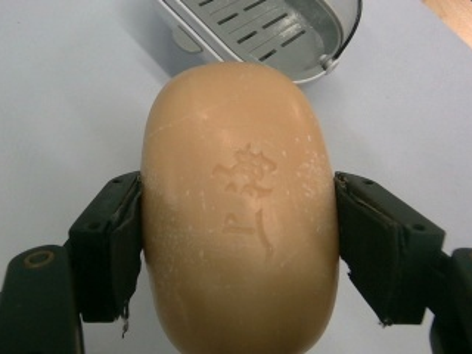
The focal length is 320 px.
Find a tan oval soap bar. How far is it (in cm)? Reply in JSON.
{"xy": [241, 236], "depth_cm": 7.5}
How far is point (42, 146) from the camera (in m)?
0.202
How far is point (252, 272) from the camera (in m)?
0.073
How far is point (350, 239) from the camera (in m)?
0.085
